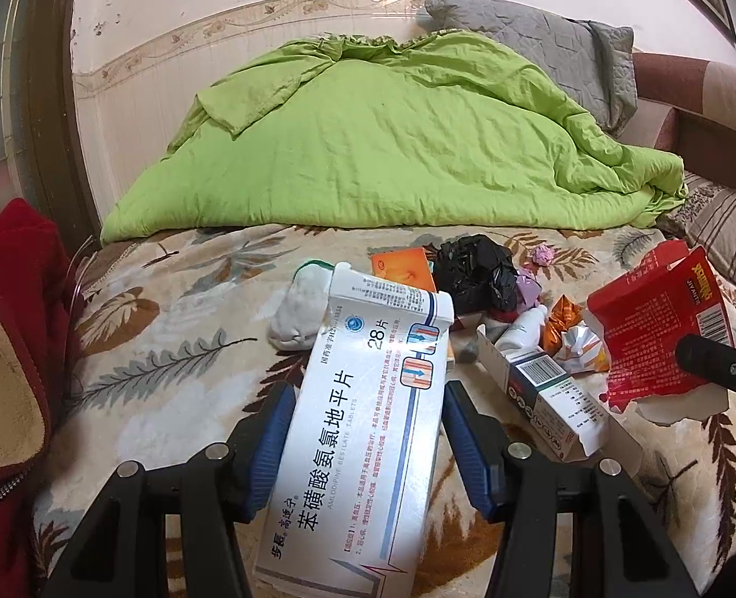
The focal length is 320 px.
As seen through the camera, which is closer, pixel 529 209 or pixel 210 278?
pixel 210 278

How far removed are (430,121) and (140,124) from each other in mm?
864

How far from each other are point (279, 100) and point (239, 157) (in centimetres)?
13.6

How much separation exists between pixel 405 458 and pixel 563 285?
32.4 centimetres

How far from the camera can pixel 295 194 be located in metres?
0.474

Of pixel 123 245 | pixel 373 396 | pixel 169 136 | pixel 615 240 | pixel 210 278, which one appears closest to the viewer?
pixel 373 396

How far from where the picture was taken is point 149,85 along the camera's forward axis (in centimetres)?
63.8

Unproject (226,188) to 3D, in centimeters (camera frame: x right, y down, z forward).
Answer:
(-23.0, -18.2, 46.7)

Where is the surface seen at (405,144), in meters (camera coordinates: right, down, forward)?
(0.065, -0.272, 0.518)

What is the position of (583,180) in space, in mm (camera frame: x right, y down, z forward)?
(435, -242, 511)

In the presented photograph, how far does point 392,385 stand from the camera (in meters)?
0.106

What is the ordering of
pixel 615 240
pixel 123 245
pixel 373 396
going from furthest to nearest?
1. pixel 123 245
2. pixel 615 240
3. pixel 373 396

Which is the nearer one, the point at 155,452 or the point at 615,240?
the point at 155,452

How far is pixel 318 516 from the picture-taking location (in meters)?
0.077

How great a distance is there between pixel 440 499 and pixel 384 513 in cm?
8.7

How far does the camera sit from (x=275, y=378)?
0.758 feet

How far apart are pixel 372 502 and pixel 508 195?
52.0cm

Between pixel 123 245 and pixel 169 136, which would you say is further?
pixel 169 136

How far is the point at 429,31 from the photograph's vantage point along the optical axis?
63.7cm

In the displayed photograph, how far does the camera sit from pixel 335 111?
503 millimetres

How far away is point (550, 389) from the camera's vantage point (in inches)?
6.40

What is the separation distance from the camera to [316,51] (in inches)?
20.65

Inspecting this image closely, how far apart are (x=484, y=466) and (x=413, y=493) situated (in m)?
0.028
